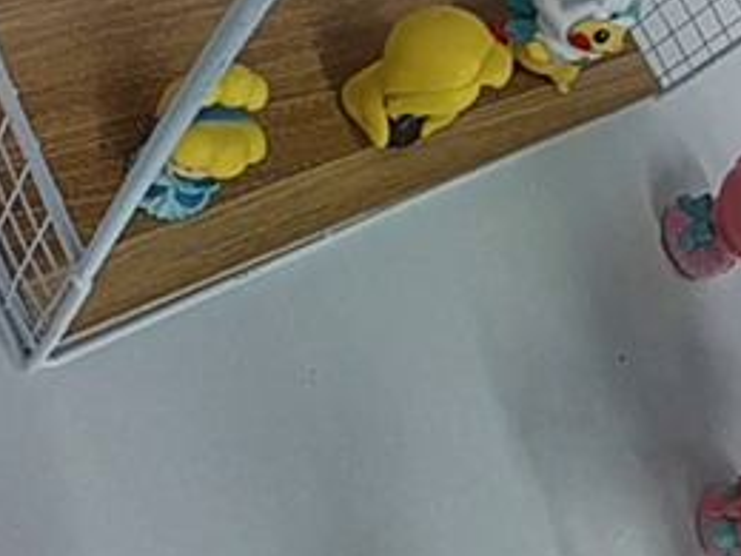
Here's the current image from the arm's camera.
If this photo were flipped left-to-right, would the small yellow toy at (440, 58) be to the right or left of the small yellowish toy at (226, 143)? Answer in JSON.
=> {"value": "left"}
After a left-right flip of the picture, where would the small yellowish toy at (226, 143) sit relative to the small yellow toy at (440, 58): right or left? Answer in JSON.
=> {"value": "right"}
